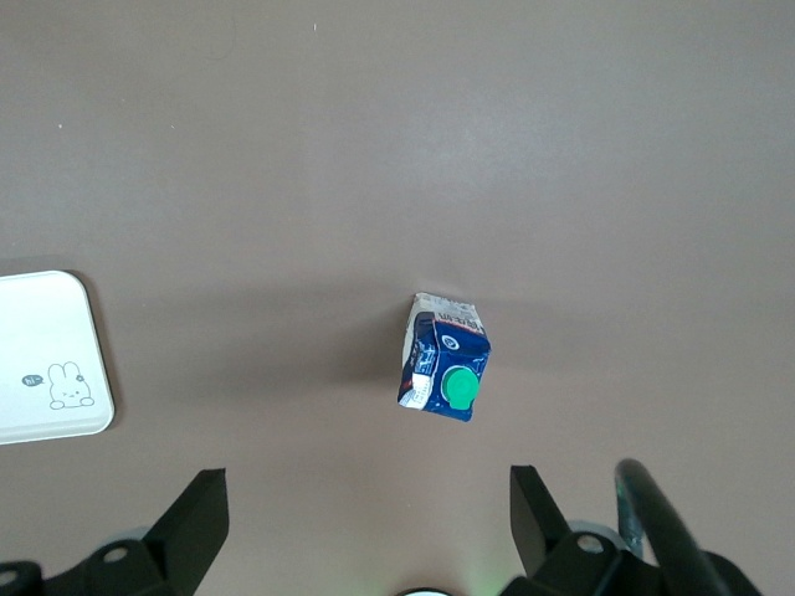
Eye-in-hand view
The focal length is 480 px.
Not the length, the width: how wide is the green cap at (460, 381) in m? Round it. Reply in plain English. 0.03 meters
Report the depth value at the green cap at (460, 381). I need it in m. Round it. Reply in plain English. About 0.41 meters from the camera.
